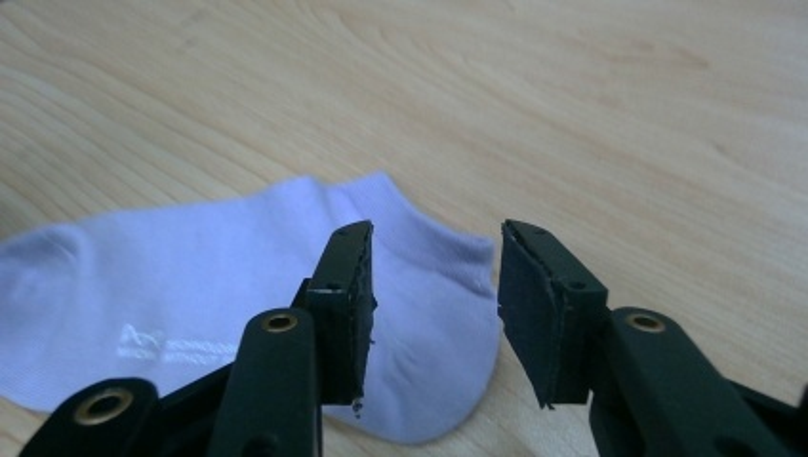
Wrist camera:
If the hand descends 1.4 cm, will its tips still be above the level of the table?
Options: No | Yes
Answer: Yes
